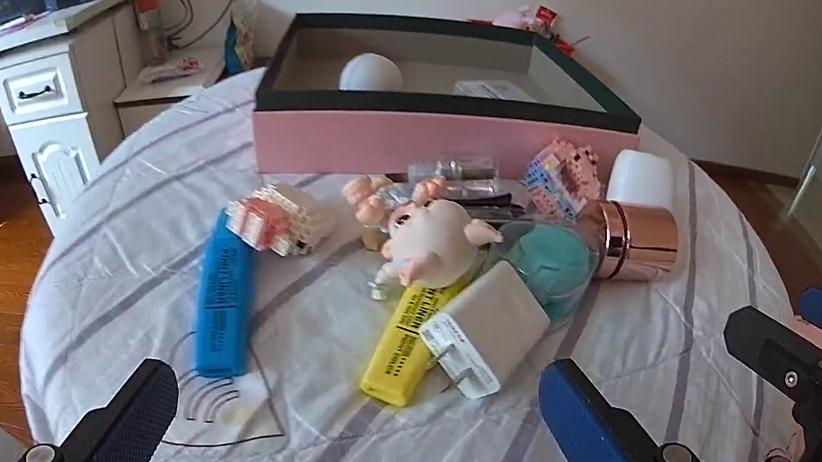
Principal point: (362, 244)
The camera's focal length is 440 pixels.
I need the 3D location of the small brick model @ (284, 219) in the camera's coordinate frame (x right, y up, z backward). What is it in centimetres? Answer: -3.5, 0.8, -21.6
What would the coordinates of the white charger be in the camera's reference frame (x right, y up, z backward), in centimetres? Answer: 5.0, -3.9, -16.3
